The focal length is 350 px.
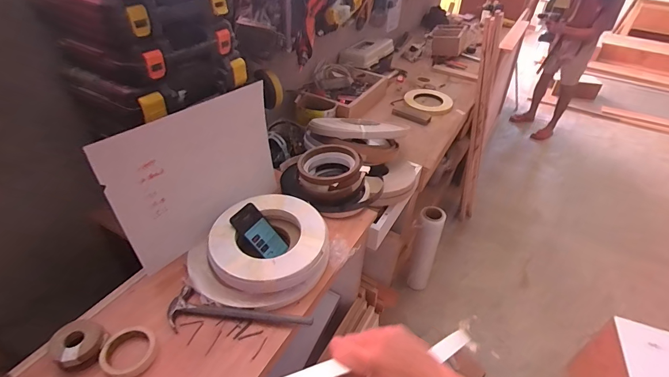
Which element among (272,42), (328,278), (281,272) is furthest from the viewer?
(272,42)

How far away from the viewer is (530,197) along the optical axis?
7.936 ft

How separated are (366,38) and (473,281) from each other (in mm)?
1520

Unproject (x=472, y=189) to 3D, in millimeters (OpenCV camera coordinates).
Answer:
(889, 6, 2211)

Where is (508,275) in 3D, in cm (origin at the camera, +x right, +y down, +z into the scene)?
(101.0, 50.7, 198.7)

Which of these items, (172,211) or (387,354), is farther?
(172,211)

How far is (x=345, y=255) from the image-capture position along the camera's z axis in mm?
936

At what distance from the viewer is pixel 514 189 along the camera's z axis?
2.511 meters

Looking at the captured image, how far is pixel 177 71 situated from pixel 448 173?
1.888m

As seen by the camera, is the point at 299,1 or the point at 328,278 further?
the point at 299,1

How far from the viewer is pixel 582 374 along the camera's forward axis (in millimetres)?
1402

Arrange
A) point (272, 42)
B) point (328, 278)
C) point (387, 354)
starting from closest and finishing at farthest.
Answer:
1. point (387, 354)
2. point (328, 278)
3. point (272, 42)

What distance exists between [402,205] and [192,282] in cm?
74.0

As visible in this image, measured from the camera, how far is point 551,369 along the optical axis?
156.5cm

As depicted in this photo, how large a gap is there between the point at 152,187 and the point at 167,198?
4.9 cm

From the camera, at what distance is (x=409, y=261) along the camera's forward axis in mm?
1892

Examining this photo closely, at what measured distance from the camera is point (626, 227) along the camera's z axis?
2.056 metres

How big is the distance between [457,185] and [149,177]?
7.128 feet

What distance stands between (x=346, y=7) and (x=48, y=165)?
1.233 m

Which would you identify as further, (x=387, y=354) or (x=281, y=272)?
(x=281, y=272)

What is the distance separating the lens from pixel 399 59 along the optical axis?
2276 mm

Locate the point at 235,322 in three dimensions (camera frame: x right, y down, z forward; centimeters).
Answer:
(-22.1, 30.2, 79.7)

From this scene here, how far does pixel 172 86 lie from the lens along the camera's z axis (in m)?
0.794
